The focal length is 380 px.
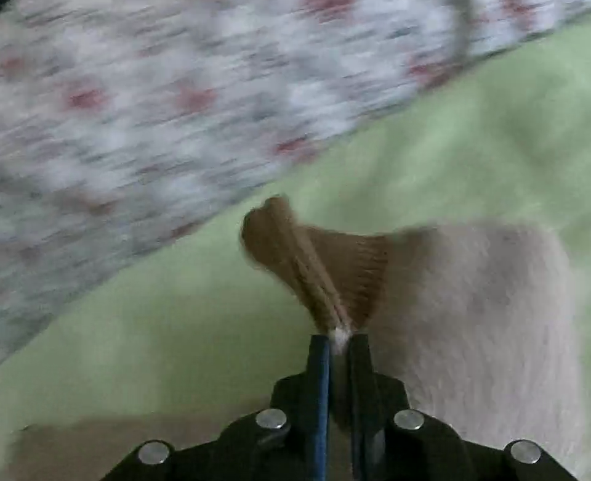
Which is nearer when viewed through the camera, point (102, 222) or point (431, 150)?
point (431, 150)

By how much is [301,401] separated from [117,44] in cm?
35.5

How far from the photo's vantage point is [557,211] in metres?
0.190

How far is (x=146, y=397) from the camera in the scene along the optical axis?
0.303 m

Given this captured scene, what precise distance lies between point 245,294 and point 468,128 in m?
0.222

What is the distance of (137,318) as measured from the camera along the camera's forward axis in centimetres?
36.3

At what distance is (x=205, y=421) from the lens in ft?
0.823

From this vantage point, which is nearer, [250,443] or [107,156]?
[250,443]

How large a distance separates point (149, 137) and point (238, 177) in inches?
3.93

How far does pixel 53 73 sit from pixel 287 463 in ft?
1.299

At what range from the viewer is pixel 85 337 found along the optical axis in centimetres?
39.0

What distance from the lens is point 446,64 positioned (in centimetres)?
32.5

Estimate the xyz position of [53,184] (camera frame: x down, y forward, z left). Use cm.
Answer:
(-6.1, 34.9, 26.1)

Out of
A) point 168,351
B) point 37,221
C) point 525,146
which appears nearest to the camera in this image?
point 525,146

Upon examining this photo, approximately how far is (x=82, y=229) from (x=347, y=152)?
307 mm

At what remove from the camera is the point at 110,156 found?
1.131 feet

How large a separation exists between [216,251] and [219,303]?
0.059 metres

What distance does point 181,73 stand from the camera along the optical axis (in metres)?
0.322

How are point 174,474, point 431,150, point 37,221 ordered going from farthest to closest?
point 37,221 → point 431,150 → point 174,474

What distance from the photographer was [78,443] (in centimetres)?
30.1

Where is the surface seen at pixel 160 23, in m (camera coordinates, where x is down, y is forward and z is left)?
(-0.200, 0.300, 0.130)

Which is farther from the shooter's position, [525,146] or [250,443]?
[525,146]

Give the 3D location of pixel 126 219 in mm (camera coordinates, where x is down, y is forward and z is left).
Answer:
(-24, 394, 188)
